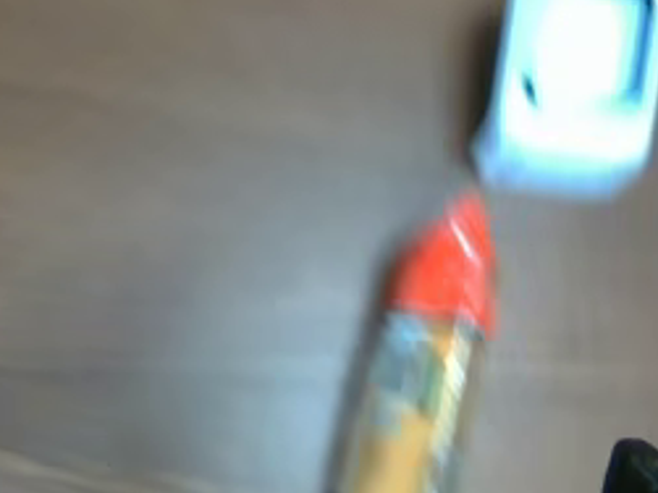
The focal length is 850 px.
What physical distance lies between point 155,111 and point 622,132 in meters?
0.266

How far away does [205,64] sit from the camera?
1.660ft

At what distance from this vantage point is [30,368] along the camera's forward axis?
45.9 centimetres

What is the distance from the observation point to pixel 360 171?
0.510 m

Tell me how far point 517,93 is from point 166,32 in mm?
210

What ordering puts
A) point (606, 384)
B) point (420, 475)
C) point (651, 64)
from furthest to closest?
point (606, 384) → point (651, 64) → point (420, 475)

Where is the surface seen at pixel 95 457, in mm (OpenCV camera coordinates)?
(-125, 112, 456)

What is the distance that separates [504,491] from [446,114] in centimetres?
22.1

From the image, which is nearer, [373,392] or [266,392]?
[373,392]

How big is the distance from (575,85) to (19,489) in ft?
1.207

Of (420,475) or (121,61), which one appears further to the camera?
(121,61)

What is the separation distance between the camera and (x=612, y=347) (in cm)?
51.5

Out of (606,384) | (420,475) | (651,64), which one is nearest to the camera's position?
(420,475)

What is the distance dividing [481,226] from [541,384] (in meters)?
0.115

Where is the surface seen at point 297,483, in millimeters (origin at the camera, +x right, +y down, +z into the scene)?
(-18, 128, 471)

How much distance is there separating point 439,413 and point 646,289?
17.3cm

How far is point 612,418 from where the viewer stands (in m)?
0.507

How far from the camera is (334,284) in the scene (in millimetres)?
495

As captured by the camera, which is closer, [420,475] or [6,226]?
[420,475]

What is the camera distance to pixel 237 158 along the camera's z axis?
499 mm

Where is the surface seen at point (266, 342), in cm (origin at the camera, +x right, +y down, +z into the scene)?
(-3.6, 5.3, 48.2)

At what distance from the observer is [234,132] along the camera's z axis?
0.502 metres

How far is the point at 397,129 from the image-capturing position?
1.701ft
